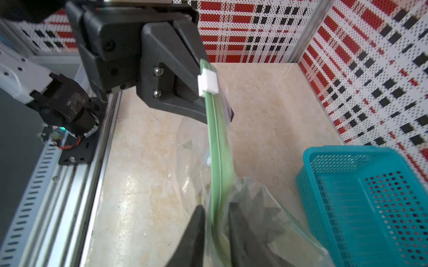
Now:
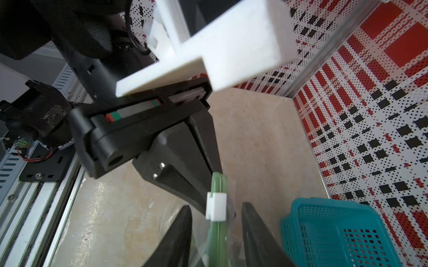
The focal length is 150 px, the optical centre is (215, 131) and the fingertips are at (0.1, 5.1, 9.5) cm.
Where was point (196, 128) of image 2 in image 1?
[180, 30]
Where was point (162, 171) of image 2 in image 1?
[160, 85]
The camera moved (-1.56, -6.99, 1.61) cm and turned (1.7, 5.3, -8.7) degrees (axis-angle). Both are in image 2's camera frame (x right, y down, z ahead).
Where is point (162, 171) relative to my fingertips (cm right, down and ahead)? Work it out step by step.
In image 1: (160, 85)
Lens distortion: small
Corrected for the turn = (160, 85) rotated by (-1.7, -5.3, 8.7) degrees = (152, 79)
Parallax in y = 79 - 171 = -92 px
Pixels from centre = 79 - 131 = -52 px
Depth = (focal length · move down - pixels from centre · move ahead) / parallax = (150 · (-6.99) - (-52) · 1.61) / (-92) = (-1048.5 - (-83.72)) / (-92) = -964.78 / (-92) = 10.5 cm
Right of the camera ≈ -3.7 cm
Down from the camera ≈ 2.6 cm
From the fingertips = (right, down, depth) - fingertips = (-3.7, 2.6, 10.5) - (0.1, 5.1, 9.5) = (-3.8, -2.5, 1.0) cm
Between the fingers? no
